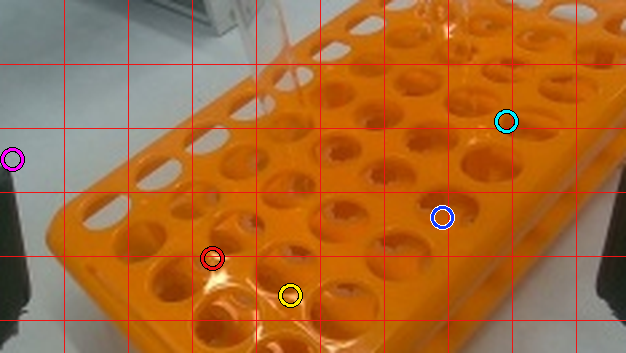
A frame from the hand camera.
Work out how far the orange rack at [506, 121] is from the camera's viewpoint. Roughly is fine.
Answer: 0.20 meters
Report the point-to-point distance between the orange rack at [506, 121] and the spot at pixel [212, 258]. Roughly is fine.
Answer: 0.11 meters
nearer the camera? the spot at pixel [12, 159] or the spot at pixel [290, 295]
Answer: the spot at pixel [290, 295]
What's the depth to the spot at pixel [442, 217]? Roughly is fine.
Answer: 0.18 meters
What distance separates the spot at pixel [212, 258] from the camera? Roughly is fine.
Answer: 0.17 meters
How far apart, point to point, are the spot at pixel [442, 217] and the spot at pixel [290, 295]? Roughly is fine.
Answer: 0.05 meters
